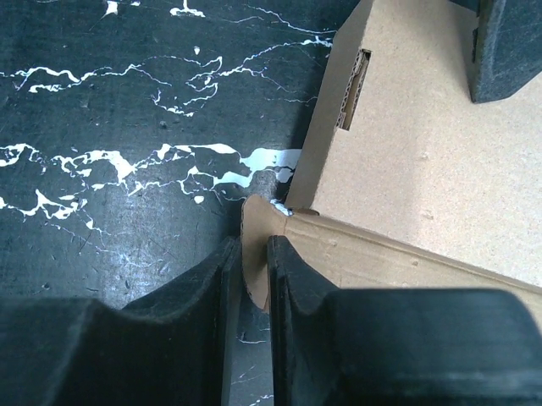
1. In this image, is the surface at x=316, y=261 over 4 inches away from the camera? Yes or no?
Yes
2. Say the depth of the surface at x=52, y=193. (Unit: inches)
Around 6.0 inches
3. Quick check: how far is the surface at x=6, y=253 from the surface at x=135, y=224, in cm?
Around 5.8 centimetres
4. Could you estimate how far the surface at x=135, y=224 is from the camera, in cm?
Around 15.8 centimetres
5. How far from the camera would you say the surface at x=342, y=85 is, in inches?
Around 4.8 inches
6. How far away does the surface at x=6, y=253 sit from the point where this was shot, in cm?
Around 15.0 centimetres
